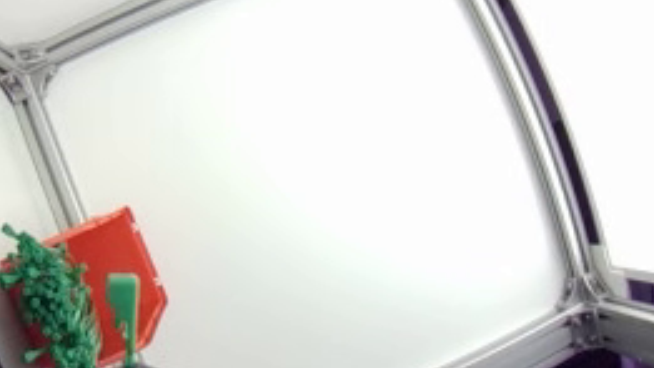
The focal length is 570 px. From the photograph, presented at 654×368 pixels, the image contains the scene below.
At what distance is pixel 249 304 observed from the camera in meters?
0.848

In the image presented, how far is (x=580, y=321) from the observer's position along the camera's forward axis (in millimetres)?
881

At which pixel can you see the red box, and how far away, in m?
(116, 256), 0.687 m

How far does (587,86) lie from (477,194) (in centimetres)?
25.5

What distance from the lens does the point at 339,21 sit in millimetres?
890

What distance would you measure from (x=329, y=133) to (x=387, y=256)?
0.207m

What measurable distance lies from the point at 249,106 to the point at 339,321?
1.172ft

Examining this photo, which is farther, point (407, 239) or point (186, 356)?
point (407, 239)

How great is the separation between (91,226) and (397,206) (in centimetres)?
49.6

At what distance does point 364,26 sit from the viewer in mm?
896

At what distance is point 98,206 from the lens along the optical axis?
2.691 feet

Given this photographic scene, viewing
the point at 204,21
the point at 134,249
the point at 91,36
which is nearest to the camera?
the point at 134,249

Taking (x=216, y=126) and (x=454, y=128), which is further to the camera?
(x=454, y=128)

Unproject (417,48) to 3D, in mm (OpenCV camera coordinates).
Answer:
(156, -215, 908)

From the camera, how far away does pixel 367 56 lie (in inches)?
35.21

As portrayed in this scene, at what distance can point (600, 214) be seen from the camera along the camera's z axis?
84.8 cm

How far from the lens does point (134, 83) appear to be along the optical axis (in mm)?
838

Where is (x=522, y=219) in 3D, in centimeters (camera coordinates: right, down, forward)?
(33.5, 5.2, 92.3)
